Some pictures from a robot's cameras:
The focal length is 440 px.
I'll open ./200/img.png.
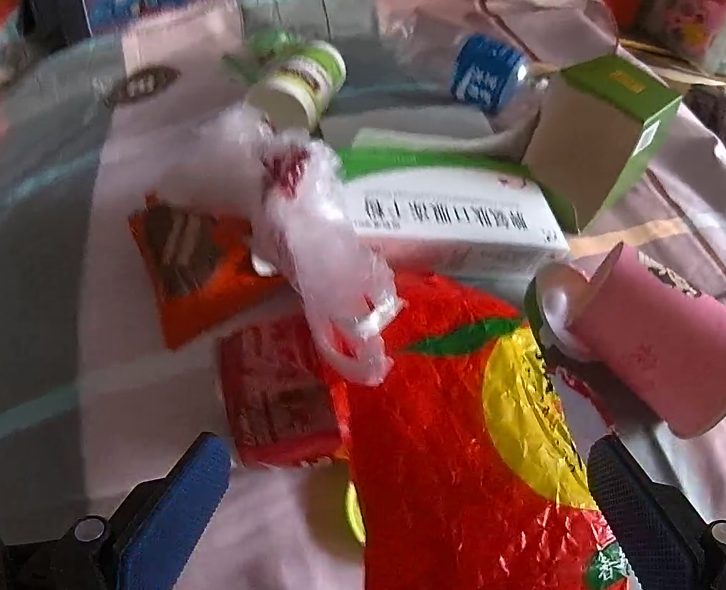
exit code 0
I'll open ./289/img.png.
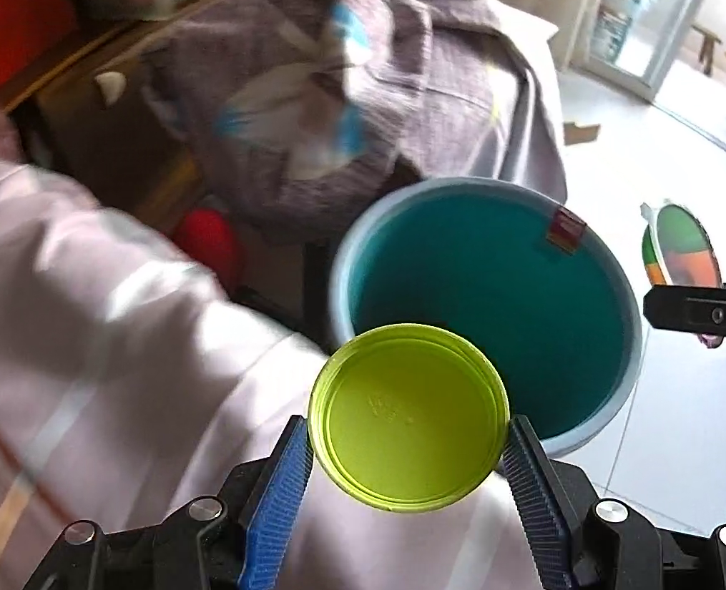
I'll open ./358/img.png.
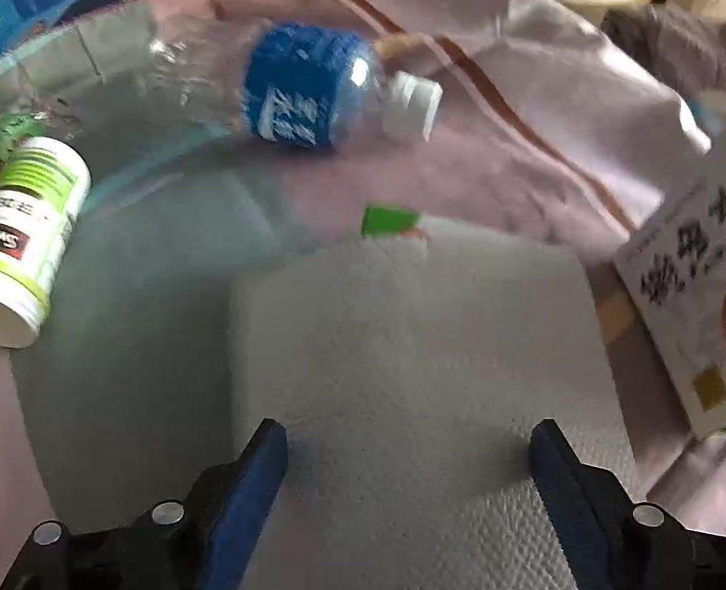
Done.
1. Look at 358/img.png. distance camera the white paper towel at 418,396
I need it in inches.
4.6
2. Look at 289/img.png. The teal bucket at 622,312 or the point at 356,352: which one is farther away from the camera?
teal bucket at 622,312
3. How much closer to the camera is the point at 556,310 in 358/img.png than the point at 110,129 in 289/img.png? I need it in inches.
13.6
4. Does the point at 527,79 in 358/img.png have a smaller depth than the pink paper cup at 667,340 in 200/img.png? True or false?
false
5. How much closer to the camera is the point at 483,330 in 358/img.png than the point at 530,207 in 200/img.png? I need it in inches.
3.9
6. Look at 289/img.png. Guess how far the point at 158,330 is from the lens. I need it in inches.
7.4
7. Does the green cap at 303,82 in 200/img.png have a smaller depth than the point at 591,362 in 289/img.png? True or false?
true
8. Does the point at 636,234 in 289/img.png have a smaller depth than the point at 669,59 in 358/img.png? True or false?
false
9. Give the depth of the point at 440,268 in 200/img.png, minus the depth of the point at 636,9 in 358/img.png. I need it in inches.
-5.6
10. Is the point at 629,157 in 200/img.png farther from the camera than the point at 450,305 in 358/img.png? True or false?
true
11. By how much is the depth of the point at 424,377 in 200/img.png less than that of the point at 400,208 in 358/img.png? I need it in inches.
2.8
